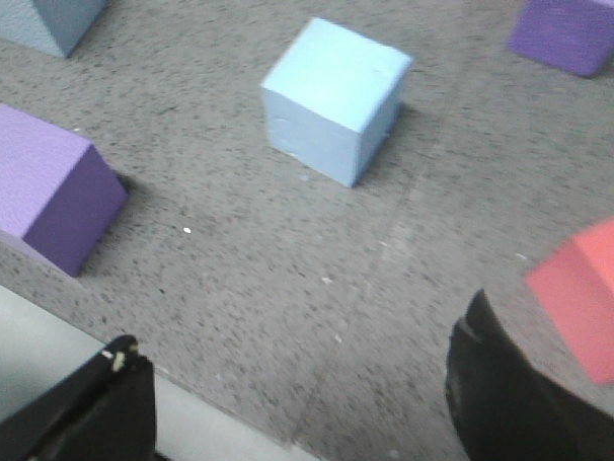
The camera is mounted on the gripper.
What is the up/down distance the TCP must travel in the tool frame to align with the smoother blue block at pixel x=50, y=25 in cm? 8.1 cm up
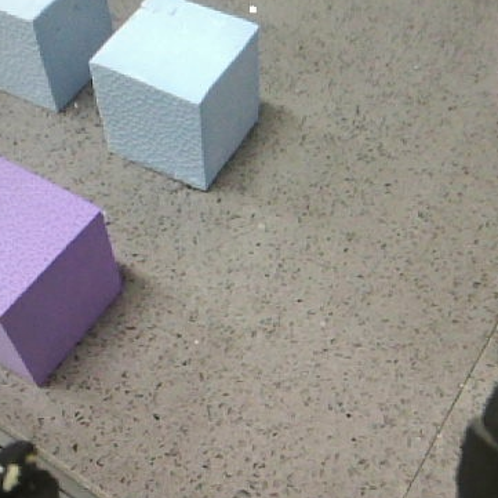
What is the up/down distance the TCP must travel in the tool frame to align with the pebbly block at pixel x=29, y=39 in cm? 7.3 cm up
